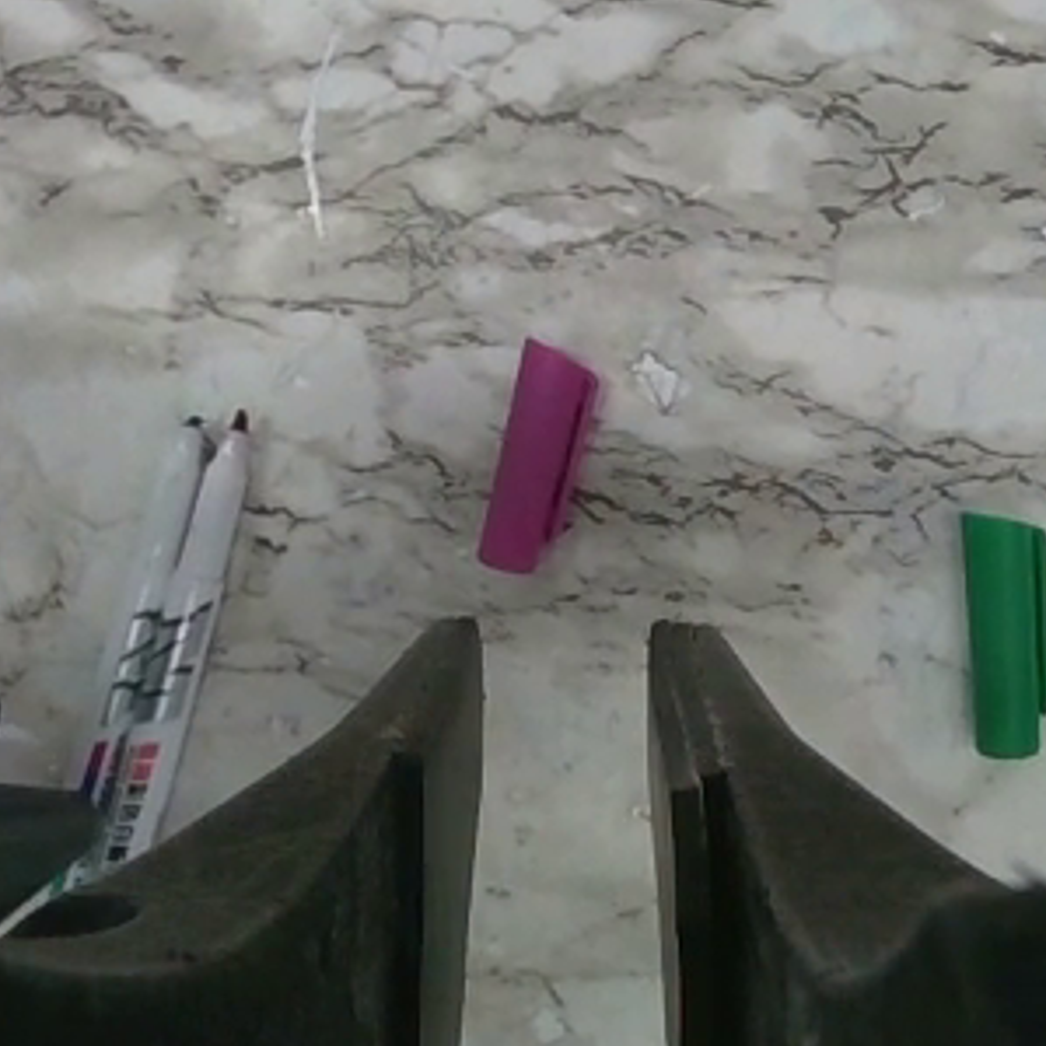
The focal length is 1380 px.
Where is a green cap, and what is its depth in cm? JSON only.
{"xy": [1009, 557], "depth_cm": 22.9}
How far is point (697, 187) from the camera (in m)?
0.248
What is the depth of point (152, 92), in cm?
27.1
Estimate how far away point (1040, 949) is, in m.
0.034
